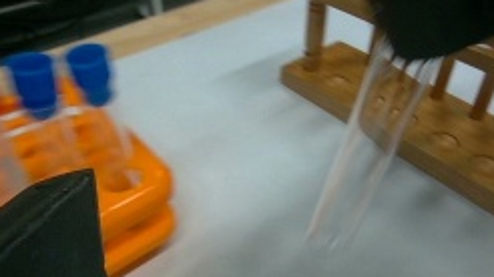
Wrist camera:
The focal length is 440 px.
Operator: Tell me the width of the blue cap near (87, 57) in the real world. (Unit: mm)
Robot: 12
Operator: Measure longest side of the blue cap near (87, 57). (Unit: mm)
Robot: 23
